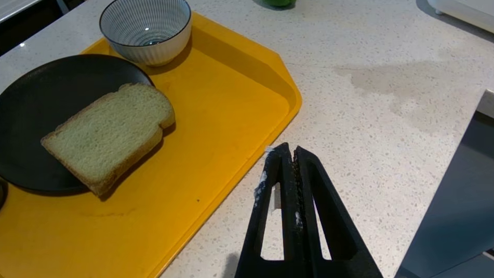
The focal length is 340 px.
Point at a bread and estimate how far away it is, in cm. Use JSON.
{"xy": [109, 132], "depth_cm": 37.5}
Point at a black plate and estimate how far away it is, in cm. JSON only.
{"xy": [32, 110], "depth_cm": 42.1}
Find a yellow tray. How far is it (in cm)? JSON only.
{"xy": [239, 94], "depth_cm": 45.3}
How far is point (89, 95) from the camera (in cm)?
43.7
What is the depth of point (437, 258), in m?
0.913
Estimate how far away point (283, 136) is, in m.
0.420
